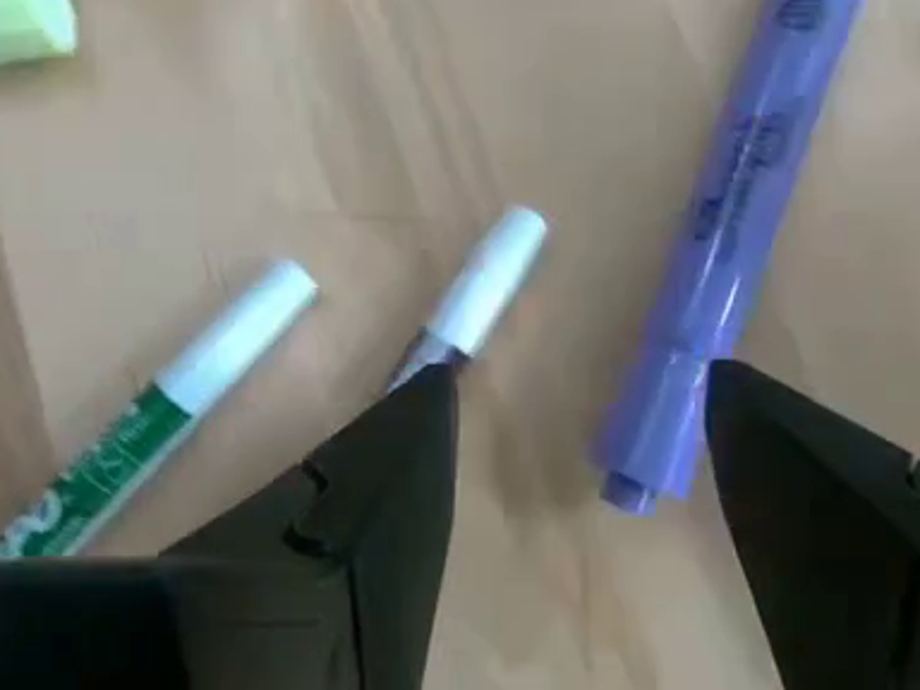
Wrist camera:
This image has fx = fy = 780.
If you cut the photo vertically between the purple highlighter at (731, 209) and the white-capped marker at (465, 295), would the white-capped marker at (465, 295) be on the left-hand piece?

yes

A curtain drawn sideways across the camera's view hides the purple highlighter at (731, 209) sooner than the white-capped marker at (465, 295). Was it drawn from the right or left?

right

